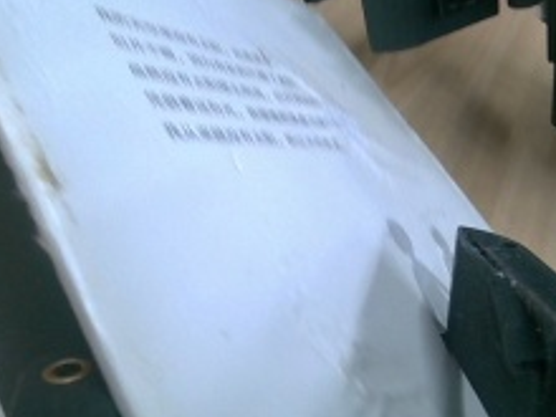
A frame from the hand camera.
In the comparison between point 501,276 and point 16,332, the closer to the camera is point 501,276.
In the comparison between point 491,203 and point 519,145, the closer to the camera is point 491,203.
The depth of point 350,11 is 30.1 centimetres.
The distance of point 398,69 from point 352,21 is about 3.6 centimetres.
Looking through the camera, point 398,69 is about 28.9 centimetres away.
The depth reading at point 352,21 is 29.6 centimetres.
